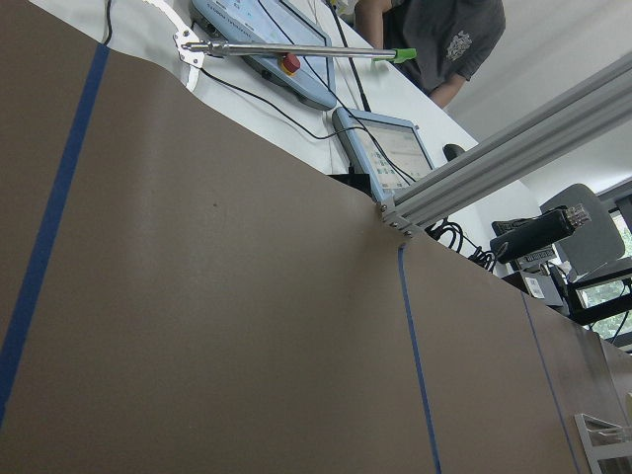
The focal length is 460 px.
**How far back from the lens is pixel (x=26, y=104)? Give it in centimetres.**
It's roughly 32.0 centimetres from the lens.

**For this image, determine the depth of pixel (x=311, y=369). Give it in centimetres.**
Maybe 40.3 centimetres.

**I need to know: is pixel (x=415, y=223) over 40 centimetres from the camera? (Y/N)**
Y.

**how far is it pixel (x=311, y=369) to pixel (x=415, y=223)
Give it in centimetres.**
Around 27.9 centimetres, point to point.

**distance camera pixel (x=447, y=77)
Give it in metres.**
Approximately 1.725 metres.

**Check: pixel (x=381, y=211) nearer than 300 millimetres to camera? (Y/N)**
N.

